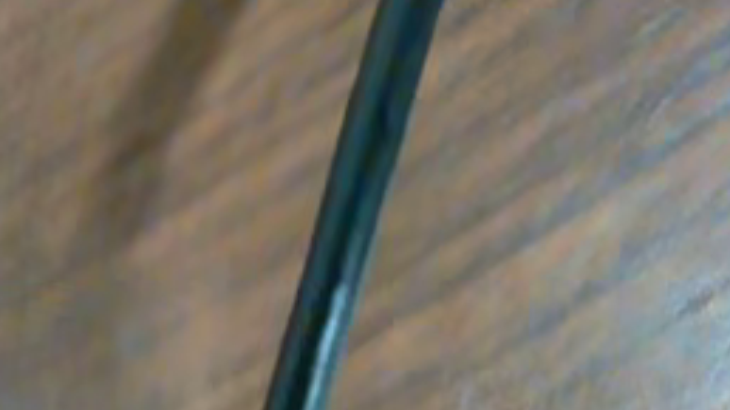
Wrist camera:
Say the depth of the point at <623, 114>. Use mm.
Looks like 94 millimetres.

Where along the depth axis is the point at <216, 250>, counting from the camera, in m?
The depth is 0.096 metres.

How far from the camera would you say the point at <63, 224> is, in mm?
Somewhere near 95 millimetres.

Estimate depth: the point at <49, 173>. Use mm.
The camera is 95 millimetres from the point at <49, 173>.

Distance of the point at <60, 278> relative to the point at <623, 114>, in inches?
About 2.4 inches.

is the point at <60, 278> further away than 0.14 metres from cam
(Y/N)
N.

